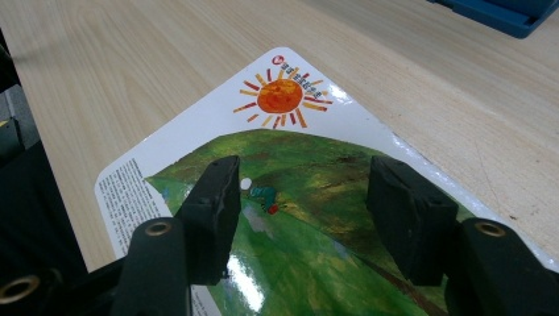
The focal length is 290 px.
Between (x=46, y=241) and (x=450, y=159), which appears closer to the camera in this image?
(x=450, y=159)

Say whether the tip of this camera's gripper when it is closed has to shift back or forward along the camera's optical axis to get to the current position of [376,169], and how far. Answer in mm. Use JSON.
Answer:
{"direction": "back", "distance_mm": 23}

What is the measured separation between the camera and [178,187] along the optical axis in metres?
0.142

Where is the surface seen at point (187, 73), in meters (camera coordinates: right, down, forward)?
(-0.058, -0.055, 0.184)

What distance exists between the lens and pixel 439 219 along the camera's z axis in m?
0.066

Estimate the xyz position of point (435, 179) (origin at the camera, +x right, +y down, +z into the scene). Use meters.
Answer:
(0.066, 0.009, 0.120)

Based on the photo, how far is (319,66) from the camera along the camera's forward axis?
0.162 meters

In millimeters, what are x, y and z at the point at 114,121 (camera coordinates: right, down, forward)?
(-103, -23, 179)

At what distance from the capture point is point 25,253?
0.711 feet

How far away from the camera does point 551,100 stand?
12.5 centimetres

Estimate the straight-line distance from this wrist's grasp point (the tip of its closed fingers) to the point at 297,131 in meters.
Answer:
0.035

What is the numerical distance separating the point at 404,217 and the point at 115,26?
0.252 meters

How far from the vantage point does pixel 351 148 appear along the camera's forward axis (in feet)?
0.422

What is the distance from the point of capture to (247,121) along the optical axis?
0.496 feet

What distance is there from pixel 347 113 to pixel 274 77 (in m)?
0.049

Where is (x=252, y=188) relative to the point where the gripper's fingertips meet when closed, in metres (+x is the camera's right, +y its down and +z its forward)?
(-0.020, 0.005, 0.014)

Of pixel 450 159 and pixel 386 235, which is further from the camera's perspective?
pixel 450 159

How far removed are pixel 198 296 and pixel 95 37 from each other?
21.8cm

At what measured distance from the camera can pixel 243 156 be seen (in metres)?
0.139

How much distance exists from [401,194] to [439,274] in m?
0.021

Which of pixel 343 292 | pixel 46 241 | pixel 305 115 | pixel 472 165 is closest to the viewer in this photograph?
pixel 343 292

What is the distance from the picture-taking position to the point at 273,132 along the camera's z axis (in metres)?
0.143

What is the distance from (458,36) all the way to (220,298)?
17.2 cm

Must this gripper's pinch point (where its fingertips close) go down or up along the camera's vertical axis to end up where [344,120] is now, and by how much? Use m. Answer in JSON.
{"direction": "up", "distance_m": 0.027}

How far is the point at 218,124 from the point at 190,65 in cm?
5.8

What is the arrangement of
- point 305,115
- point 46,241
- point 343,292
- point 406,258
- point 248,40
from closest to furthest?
point 406,258, point 343,292, point 305,115, point 248,40, point 46,241
